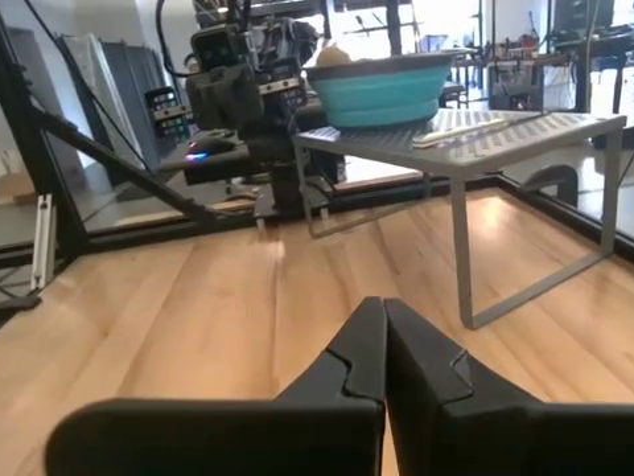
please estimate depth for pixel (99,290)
591 mm.
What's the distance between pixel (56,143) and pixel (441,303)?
649 mm.
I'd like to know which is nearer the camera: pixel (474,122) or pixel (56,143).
Pixel (474,122).
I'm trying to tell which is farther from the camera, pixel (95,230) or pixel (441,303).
Pixel (95,230).
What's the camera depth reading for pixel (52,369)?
435 mm.
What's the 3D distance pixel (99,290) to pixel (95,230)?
232 mm.
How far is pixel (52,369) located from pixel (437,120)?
496 mm.
